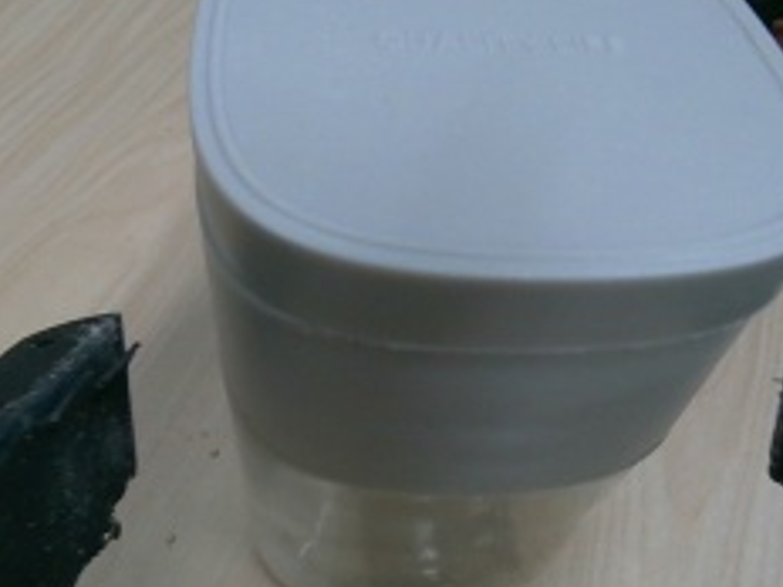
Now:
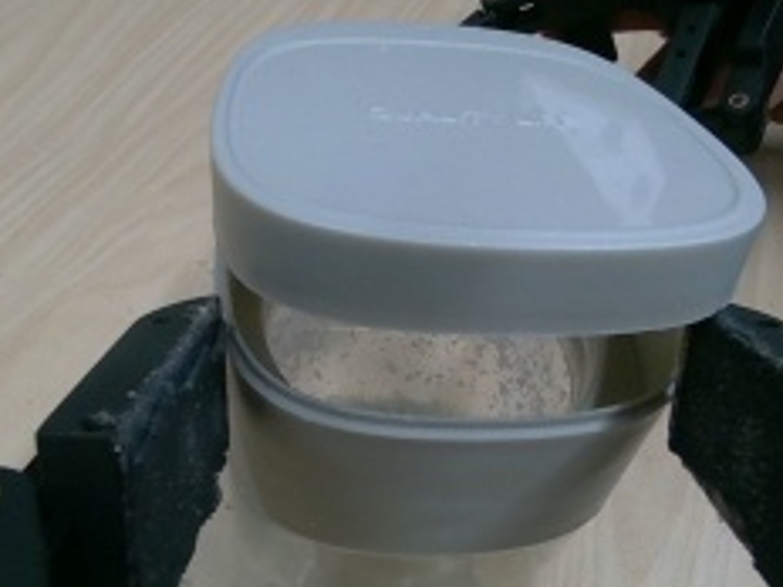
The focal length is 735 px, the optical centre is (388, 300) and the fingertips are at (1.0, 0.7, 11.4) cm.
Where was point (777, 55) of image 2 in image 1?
out of view
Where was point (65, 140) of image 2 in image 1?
[58, 60]
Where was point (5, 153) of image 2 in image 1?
out of view
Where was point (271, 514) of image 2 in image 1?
[276, 451]
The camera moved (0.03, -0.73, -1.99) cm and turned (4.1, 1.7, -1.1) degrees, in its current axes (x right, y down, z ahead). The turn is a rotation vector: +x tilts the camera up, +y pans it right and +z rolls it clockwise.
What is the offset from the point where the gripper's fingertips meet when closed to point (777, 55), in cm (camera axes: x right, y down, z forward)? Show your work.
Match in image 1: out of view, so can't triangulate
Estimated depth ≈ 22.5 cm
Right of the camera = (x - centre x) × depth / focal length = (777 - 388) × 22.5 / 735 = 11.9 cm
Down from the camera = (y - centre y) × depth / focal length = (55 - 300) × 22.5 / 735 = -7.5 cm
From the fingertips = (right, down, depth) - fingertips = (11.9, -7.5, 22.5) - (1.0, 0.7, 11.4) = (10.9, -8.2, 11.1) cm
Would closing now pinch that exact spot? no
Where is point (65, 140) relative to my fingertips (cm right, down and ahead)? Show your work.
Match in image 1: (58, 60)
Lens distortion: small
With the camera's turn undone = (58, 60) rotated by (-4.1, -1.7, 1.1) degrees = (43, 108)
Disparity in y = 108 - 140 = -32 px
Pixels from centre = 108 - 300 = -192 px
Depth = (focal length × move down - pixels from centre × move ahead) / disparity = (735 × (-0.73) - (-192) × (-1.99)) / (-32) = (-536.55 - 382.08) / (-32) = -918.63 / (-32) = 28.7 cm
Right of the camera = (x - centre x) × depth / focal length = (65 - 388) × 28.7 / 735 = -12.6 cm
Down from the camera = (y - centre y) × depth / focal length = (140 - 300) × 28.7 / 735 = -6.2 cm
From the fingertips = (right, down, depth) - fingertips = (-12.6, -6.2, 28.7) - (1.0, 0.7, 11.4) = (-13.6, -6.9, 17.3) cm
Would closing now pinch that exact spot? no
